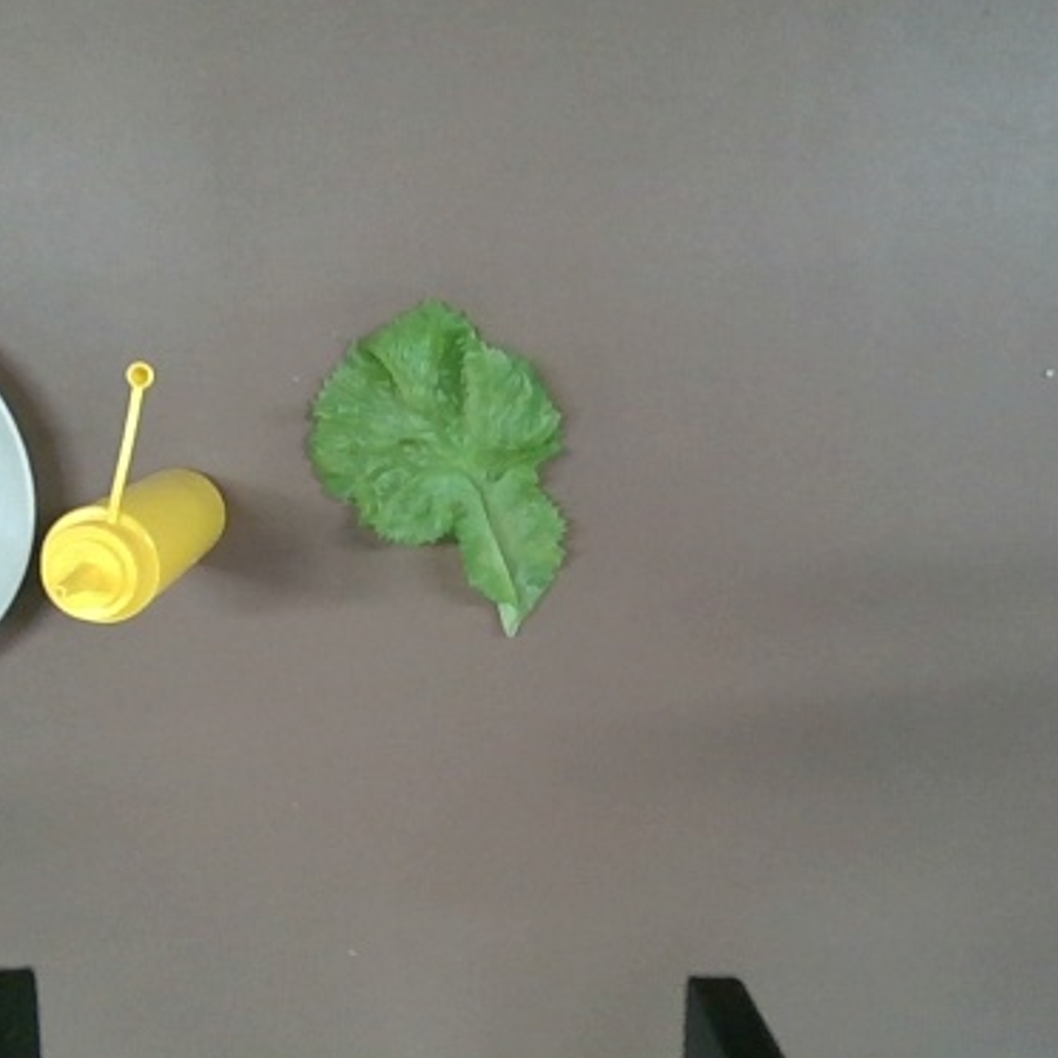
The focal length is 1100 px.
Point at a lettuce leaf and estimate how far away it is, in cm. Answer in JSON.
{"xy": [445, 459], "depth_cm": 55.4}
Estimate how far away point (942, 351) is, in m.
0.557
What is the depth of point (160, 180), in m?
0.535
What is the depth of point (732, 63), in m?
0.524
